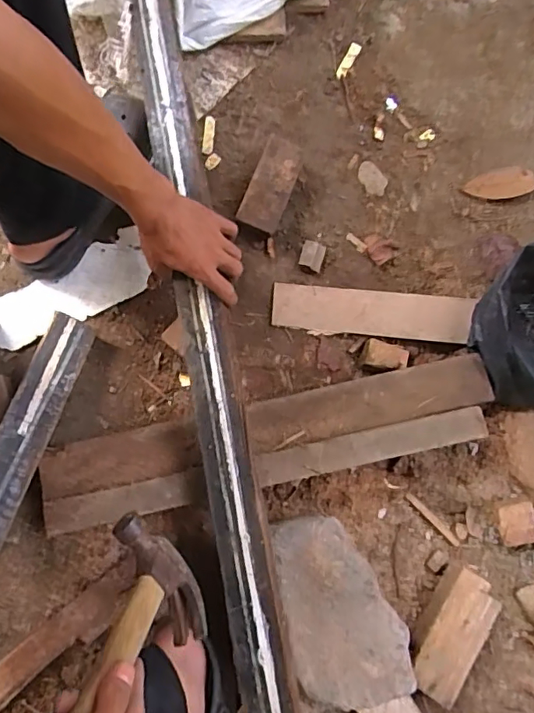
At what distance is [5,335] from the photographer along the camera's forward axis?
27.16 inches

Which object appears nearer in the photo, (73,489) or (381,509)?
(73,489)

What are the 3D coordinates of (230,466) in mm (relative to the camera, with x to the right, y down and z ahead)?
(-44, 118, 587)

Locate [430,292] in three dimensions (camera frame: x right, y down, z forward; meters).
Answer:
(0.216, -0.090, 0.749)

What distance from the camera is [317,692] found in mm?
595

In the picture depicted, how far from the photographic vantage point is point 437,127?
30.85 inches

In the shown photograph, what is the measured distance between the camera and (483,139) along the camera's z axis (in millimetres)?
796

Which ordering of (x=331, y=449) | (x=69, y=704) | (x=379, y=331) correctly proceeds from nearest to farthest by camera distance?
(x=69, y=704) < (x=331, y=449) < (x=379, y=331)

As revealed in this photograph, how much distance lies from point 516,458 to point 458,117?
1.583 ft

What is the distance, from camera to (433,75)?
76.9 centimetres

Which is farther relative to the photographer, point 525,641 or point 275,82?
point 275,82

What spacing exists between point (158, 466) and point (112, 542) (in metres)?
0.121

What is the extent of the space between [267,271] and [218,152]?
0.195 m

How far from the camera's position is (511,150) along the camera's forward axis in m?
0.787

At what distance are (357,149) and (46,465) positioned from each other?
0.600 meters

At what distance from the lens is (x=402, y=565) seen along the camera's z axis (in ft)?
2.312

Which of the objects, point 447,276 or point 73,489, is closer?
point 73,489

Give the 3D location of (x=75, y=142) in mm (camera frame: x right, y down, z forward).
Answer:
(-148, -166, 388)

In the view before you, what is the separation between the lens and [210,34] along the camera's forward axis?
749 mm

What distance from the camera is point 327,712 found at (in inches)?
25.97

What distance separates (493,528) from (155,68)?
716 mm

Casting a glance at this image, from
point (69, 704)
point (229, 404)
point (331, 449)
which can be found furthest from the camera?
point (331, 449)

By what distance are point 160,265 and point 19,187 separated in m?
0.175
